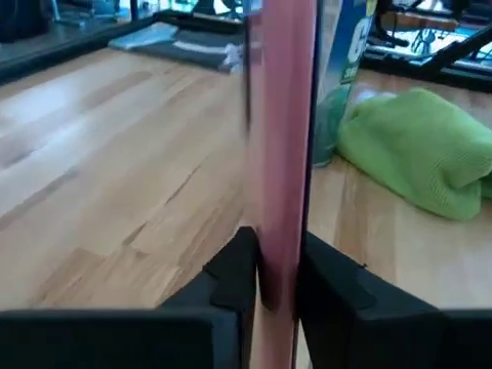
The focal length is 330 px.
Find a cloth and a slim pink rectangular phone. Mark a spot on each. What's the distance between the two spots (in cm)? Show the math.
Cloth: pixel (412, 139), depth ≈ 27.3 cm
Slim pink rectangular phone: pixel (285, 46), depth ≈ 7.0 cm
Gap in the image plane ≈ 13.0 cm
Depth gap = 27.3 − 7.0 = 20.3 cm
Straight-line distance = √(gap in the image plane² + depth gap²) = √(13.0² + 20.3²) = 24.1 cm
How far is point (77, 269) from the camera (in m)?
0.203
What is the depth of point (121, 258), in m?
0.212
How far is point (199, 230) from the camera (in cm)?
23.6
